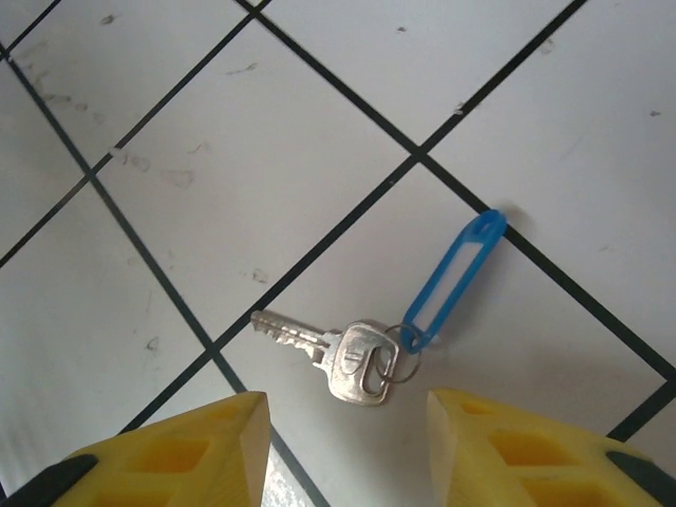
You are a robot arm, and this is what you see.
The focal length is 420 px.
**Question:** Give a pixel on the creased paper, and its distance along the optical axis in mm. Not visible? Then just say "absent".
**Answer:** absent

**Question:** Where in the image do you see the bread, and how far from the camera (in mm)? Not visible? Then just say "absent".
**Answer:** absent

**Question:** Looking at the blue tag, how wide is it, in mm? Just the number. Not visible? Then just say "absent".
**Answer:** 12

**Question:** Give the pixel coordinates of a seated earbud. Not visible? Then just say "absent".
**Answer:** absent

